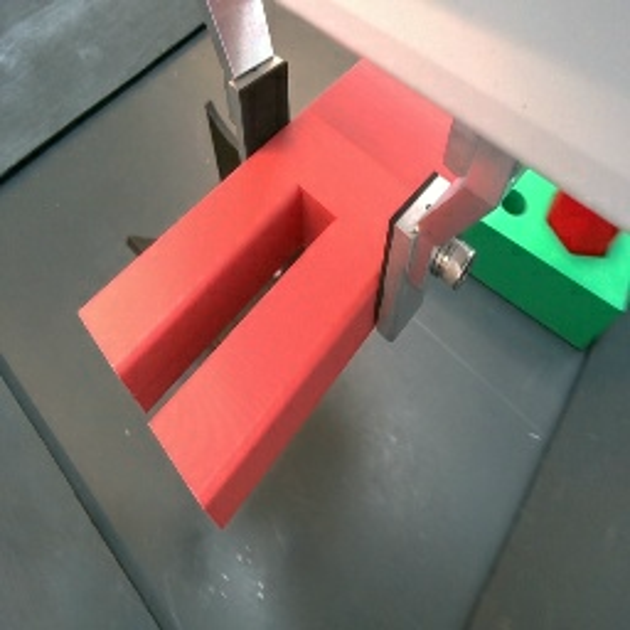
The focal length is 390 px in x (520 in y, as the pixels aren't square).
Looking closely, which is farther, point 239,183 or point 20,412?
point 20,412

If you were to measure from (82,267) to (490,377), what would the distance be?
0.361 metres

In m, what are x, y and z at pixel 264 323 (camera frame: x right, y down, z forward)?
(-0.014, 0.002, 0.122)

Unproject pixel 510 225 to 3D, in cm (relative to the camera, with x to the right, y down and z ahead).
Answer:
(16.0, -5.3, 30.1)

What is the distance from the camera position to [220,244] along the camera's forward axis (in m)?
0.134

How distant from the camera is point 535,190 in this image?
1.032 ft

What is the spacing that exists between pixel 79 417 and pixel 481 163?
1.019ft

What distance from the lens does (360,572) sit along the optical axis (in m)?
0.255

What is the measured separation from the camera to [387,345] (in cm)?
31.7

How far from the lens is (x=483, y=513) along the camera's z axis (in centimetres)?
26.9

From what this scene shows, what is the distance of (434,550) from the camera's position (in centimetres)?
26.0

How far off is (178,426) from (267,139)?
0.315ft

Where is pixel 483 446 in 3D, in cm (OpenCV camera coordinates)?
(13.2, 7.4, 28.6)

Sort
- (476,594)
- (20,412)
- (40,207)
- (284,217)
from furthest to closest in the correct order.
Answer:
(40,207)
(20,412)
(476,594)
(284,217)

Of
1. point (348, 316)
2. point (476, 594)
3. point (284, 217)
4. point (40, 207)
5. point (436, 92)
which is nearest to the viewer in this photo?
point (436, 92)

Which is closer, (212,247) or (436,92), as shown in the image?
(436,92)

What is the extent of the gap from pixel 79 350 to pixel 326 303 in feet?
0.902

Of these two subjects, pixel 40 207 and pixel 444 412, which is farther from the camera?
pixel 40 207

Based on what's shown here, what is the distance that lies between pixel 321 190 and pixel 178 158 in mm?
301

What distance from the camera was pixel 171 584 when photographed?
253mm

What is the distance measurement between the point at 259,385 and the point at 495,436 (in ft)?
0.793

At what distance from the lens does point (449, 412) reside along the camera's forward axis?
0.296 metres

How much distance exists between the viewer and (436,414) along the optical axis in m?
0.296
